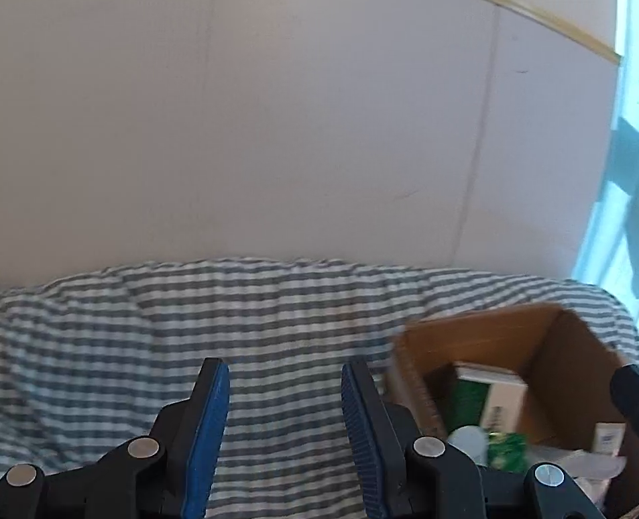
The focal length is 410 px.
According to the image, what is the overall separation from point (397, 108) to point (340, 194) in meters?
0.142

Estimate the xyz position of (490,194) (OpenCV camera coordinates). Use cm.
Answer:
(27.4, -10.3, 61.5)

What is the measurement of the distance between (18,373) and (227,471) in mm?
259

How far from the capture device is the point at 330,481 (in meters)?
0.407

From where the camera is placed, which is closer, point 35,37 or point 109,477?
point 109,477

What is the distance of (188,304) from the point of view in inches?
18.44

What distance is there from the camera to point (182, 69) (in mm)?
436

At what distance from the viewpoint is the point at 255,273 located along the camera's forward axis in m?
0.506

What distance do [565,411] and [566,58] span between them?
0.545 m

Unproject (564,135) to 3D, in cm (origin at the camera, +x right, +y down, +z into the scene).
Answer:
(43.0, -21.3, 60.3)

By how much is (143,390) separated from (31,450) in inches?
5.97

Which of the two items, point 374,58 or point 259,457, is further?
point 374,58

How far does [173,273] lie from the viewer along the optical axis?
1.575 ft

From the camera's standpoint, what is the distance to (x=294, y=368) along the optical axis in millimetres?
483

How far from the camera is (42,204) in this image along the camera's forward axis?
0.453 meters

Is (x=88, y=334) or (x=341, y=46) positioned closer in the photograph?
(x=88, y=334)

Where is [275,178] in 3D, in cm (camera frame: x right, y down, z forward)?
(-5.5, -10.5, 52.4)

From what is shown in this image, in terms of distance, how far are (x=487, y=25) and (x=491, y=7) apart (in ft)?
0.107

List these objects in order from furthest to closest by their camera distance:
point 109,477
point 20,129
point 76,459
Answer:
point 20,129 → point 76,459 → point 109,477

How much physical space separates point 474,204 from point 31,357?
25.43 inches

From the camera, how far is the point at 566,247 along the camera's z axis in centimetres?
71.0

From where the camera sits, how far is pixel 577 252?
2.377ft

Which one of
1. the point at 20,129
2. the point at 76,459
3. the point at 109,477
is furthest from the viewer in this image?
the point at 20,129
